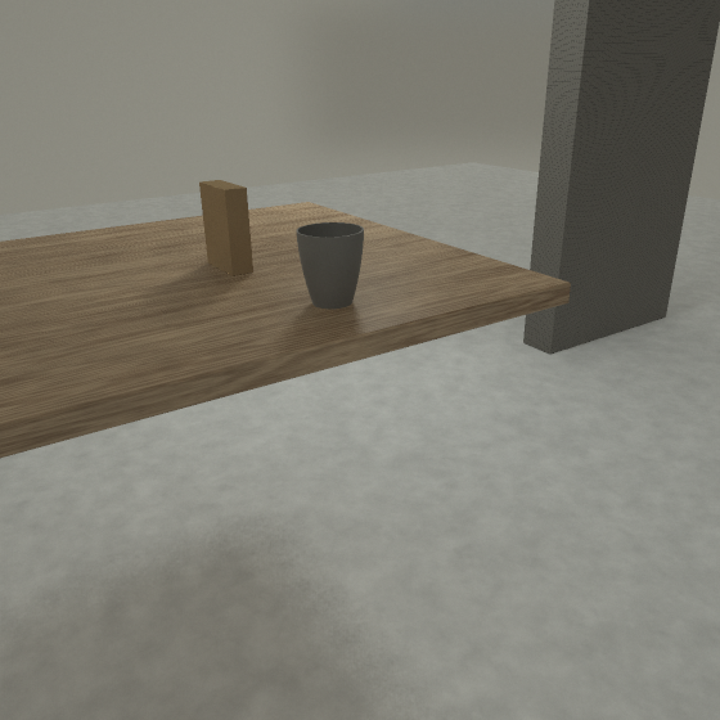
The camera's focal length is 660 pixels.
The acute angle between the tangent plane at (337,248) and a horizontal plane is 86 degrees.
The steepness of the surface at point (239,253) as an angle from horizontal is 90 degrees.
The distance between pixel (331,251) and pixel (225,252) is 23 centimetres.
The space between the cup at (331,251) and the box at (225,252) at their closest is 14 centimetres.
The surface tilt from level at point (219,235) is 90 degrees.
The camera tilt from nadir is 66 degrees.
